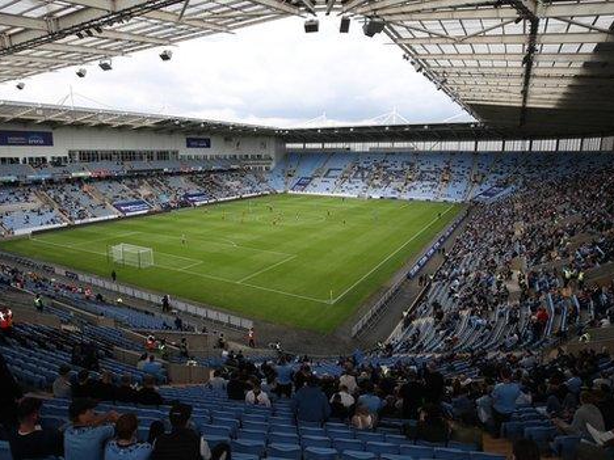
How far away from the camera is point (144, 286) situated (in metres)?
28.4

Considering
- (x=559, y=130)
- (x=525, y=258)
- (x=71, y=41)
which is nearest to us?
(x=71, y=41)

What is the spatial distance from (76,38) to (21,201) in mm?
38522

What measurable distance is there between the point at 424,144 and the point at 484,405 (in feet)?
254

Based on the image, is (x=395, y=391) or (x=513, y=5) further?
(x=513, y=5)

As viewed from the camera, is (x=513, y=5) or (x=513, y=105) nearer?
(x=513, y=5)

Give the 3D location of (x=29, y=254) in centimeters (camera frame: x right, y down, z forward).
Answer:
(-2215, 200, 3523)

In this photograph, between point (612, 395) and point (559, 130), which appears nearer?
point (612, 395)

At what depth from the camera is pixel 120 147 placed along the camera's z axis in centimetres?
6282

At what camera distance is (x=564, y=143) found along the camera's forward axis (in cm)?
6794

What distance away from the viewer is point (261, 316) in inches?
956

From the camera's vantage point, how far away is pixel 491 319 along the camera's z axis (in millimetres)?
20277

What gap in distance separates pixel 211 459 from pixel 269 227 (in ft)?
141

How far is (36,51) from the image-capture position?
58.5 feet

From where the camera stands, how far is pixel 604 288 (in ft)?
57.8

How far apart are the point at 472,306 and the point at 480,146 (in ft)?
198

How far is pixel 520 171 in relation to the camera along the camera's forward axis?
67.6m

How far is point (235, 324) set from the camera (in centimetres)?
2298

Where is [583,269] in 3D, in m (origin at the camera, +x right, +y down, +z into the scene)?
(11.69, 1.68, 20.50)

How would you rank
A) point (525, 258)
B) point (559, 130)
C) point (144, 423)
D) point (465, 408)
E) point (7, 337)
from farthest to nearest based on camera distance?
1. point (559, 130)
2. point (525, 258)
3. point (7, 337)
4. point (465, 408)
5. point (144, 423)

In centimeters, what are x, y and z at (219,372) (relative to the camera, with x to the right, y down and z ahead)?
(-220, 359, 1141)

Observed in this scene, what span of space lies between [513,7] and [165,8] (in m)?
9.62

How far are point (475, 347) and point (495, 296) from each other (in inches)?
237
